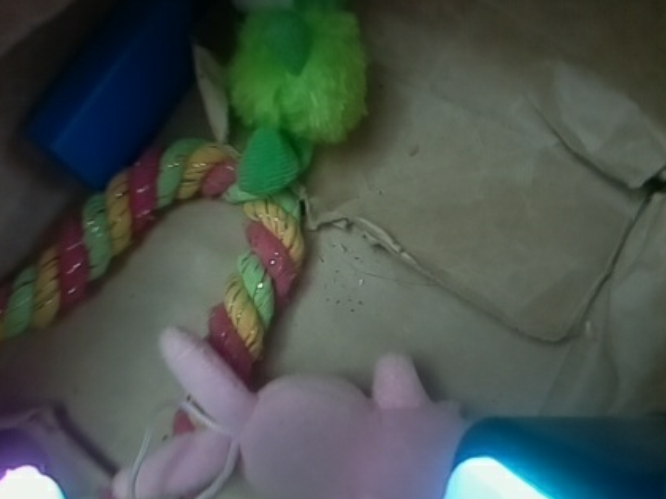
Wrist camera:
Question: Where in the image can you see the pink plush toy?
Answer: (x=312, y=444)

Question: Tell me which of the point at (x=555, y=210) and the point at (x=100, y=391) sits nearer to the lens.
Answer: The point at (x=100, y=391)

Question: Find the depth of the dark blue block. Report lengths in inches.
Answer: 6.6 in

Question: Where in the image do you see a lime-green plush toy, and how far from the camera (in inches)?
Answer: (x=296, y=61), 6.3 in

